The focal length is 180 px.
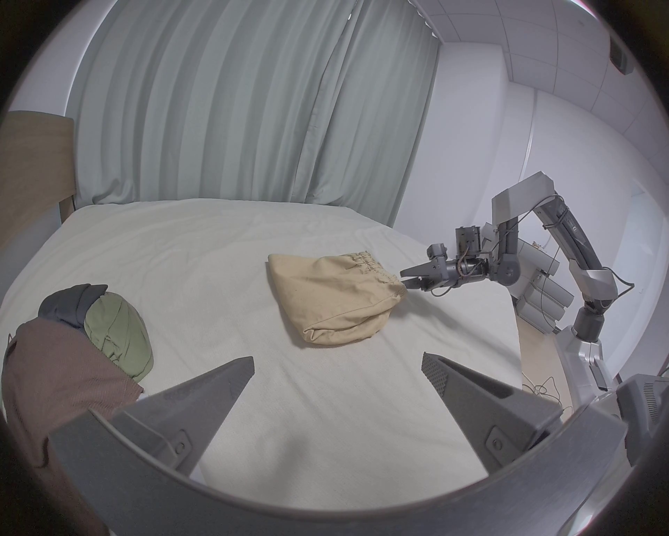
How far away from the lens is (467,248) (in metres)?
0.326

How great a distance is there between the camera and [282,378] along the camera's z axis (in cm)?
20.8

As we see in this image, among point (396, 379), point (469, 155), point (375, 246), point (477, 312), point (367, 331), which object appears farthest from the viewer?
point (469, 155)

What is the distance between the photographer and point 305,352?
253mm

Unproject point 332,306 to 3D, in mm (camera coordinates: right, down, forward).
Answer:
(-2, 62, 300)

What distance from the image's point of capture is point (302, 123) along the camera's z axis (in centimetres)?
101.4

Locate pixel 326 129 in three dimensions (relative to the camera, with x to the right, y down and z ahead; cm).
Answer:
(-5.7, -99.9, 110.9)

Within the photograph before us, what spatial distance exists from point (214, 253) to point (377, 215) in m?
1.829

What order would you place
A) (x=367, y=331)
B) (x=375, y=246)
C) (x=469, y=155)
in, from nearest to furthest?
(x=367, y=331) < (x=375, y=246) < (x=469, y=155)

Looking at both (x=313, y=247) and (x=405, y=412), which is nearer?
(x=405, y=412)

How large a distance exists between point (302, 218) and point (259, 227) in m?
0.308

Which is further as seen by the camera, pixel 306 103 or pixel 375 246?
pixel 306 103

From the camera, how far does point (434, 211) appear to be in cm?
192.5

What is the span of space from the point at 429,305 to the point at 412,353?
193 millimetres

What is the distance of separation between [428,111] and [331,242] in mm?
2210

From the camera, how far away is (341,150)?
4.180 ft

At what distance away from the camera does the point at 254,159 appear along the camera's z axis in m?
0.950

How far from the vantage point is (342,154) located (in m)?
1.294

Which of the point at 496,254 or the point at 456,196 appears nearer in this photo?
the point at 496,254

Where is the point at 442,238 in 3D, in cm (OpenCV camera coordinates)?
(131.7, -37.0, 199.5)

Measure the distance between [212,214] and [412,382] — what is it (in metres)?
0.864

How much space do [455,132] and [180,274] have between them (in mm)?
2594

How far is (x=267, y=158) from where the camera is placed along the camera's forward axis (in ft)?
3.337
